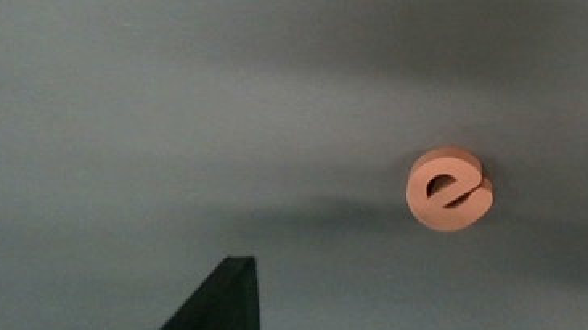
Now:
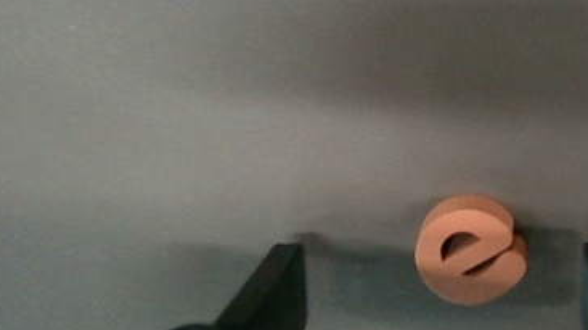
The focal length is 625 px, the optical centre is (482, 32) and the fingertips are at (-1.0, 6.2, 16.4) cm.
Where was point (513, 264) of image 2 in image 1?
[482, 198]
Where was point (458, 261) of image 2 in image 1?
[440, 197]
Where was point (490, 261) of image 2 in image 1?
[465, 196]
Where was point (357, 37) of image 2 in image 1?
[355, 26]
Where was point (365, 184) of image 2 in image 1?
[363, 141]
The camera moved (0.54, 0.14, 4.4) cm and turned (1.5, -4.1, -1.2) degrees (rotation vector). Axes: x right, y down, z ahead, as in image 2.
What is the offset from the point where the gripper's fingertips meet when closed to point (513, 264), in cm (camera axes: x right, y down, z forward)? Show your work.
In image 1: (482, 198)
Lens distortion: small
With the camera's turn undone = (482, 198) rotated by (-1.5, 4.1, 1.2) degrees = (523, 217)
Disparity in y = 217 - 264 = -47 px
Pixels from centre = 217 - 32 = 185 px
Depth = (focal length × move down - pixels from centre × move ahead) / disparity = (625 × 0.14 - 185 × 4.4) / (-47) = (87.5 - 814) / (-47) = -726.5 / (-47) = 15.5 cm
Right of the camera = (x - centre x) × depth / focal length = (513 - 482) × 15.5 / 625 = 0.8 cm
Down from the camera = (y - centre y) × depth / focal length = (264 - 32) × 15.5 / 625 = 5.8 cm
Offset = (right, down, depth) - fingertips = (0.8, 5.8, 15.5) - (-1.0, 6.2, 16.4) = (1.8, -0.4, -0.9) cm
Would closing now pinch that exact spot? yes
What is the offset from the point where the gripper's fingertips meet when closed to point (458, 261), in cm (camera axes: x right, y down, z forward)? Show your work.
In image 1: (440, 197)
Lens distortion: small
With the camera's turn undone = (440, 197) rotated by (-1.5, 4.1, 1.2) degrees = (481, 214)
Disparity in y = 214 - 261 = -47 px
Pixels from centre = 214 - 32 = 182 px
Depth = (focal length × move down - pixels from centre × move ahead) / disparity = (625 × 0.14 - 182 × 4.4) / (-47) = (87.5 - 800.8) / (-47) = -713.3 / (-47) = 15.2 cm
Right of the camera = (x - centre x) × depth / focal length = (458 - 482) × 15.2 / 625 = -0.6 cm
Down from the camera = (y - centre y) × depth / focal length = (261 - 32) × 15.2 / 625 = 5.6 cm
Offset = (right, down, depth) - fingertips = (-0.6, 5.6, 15.2) - (-1.0, 6.2, 16.4) = (0.4, -0.6, -1.2) cm
Would closing now pinch that exact spot? yes
